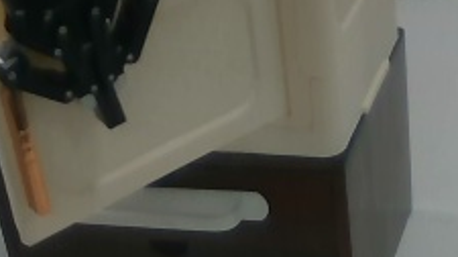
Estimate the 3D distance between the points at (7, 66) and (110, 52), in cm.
7.2
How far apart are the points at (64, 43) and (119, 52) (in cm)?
5.6
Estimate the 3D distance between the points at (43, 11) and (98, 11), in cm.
4.7
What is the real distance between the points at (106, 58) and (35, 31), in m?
0.06
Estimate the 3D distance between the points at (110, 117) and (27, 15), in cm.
11.0
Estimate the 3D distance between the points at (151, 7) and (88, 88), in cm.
7.0
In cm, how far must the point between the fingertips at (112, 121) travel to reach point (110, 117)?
1.7
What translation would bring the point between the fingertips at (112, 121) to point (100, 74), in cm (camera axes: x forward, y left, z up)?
-3.9, 0.5, 2.8
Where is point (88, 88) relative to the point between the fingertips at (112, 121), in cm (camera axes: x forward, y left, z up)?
-4.3, 1.3, 1.8
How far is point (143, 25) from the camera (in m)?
0.84
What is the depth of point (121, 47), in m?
0.85
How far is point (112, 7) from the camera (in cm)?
82.4
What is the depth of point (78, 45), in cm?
81.8
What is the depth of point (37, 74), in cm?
82.6
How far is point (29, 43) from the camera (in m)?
0.80
